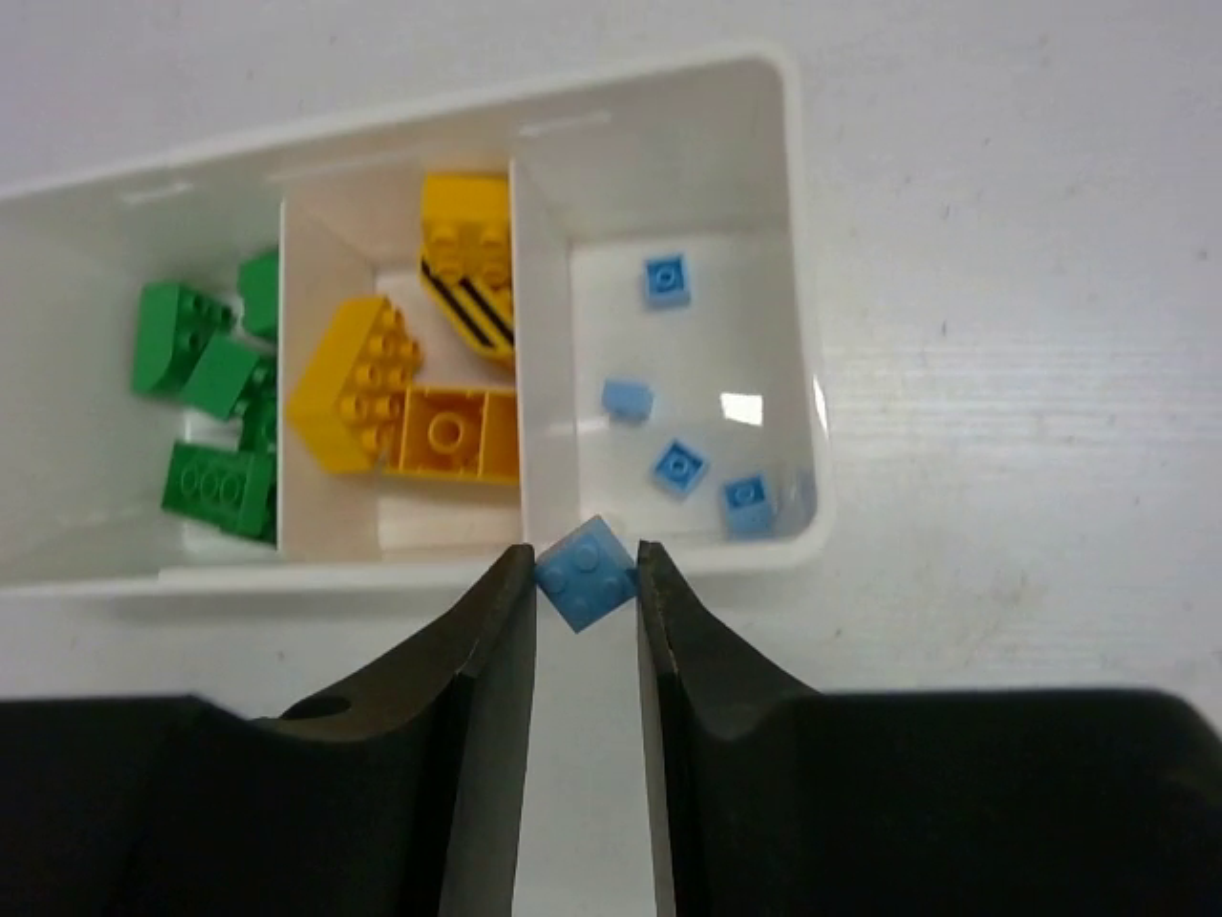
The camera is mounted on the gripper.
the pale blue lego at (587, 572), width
1.8 cm
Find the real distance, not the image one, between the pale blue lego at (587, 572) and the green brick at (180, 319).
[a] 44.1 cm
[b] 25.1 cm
b
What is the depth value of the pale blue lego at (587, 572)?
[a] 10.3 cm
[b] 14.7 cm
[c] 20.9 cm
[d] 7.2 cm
b
